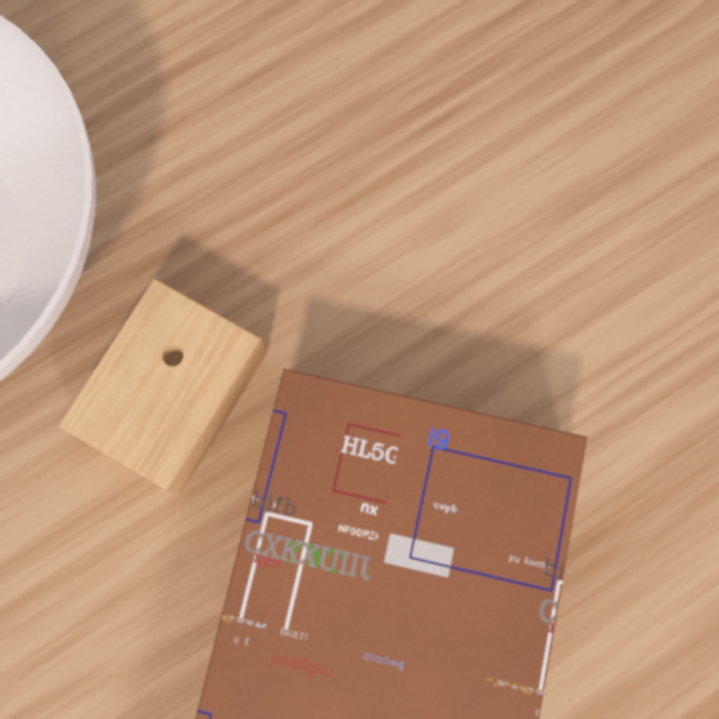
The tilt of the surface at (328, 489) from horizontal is 0°.
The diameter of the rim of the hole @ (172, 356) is 0.9 centimetres.
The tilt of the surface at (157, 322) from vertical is 90°.
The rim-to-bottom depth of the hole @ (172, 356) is 1.1 centimetres.
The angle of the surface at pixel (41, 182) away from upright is 50°.
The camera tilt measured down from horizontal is 78°.
